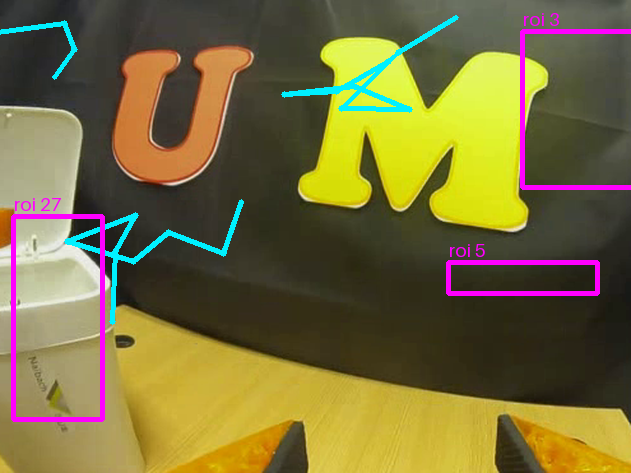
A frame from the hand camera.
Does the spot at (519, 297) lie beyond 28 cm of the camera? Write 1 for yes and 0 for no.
1

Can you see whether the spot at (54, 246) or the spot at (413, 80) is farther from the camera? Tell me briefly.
It's the spot at (413, 80).

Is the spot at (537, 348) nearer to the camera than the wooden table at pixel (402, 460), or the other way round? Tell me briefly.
The nearer one is the wooden table at pixel (402, 460).

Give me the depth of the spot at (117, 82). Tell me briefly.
Roughly 81 cm from the viewpoint.

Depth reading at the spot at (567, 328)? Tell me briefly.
I'd estimate 56 cm.

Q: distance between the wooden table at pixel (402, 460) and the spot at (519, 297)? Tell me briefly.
Around 33 cm, point to point.

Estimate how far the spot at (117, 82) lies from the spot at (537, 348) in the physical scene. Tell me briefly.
It comes to 106 cm.

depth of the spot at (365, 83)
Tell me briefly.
It's about 61 cm away.

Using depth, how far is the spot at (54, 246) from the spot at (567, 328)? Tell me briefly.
About 79 cm, straight-line.

